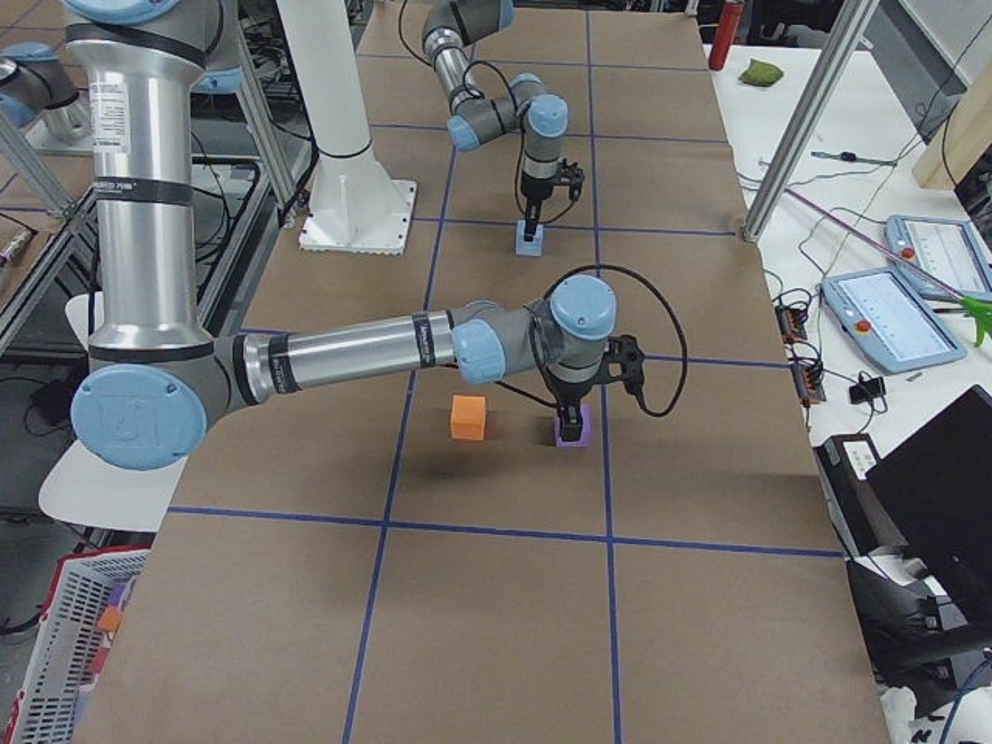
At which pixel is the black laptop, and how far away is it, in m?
(936, 485), 0.865 m
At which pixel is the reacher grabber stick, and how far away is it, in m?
(980, 307), 1.346 m
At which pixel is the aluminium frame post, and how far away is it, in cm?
(848, 36), 101.9 cm
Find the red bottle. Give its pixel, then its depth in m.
(726, 33), 1.986 m
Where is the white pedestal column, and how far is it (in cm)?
(354, 203), 136.4 cm
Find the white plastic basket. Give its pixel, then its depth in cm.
(56, 679), 149.1 cm
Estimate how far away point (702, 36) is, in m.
2.033
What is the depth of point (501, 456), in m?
1.093
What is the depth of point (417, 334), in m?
0.761
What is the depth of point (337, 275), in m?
1.365
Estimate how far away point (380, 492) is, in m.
1.056
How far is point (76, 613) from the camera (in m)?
1.606
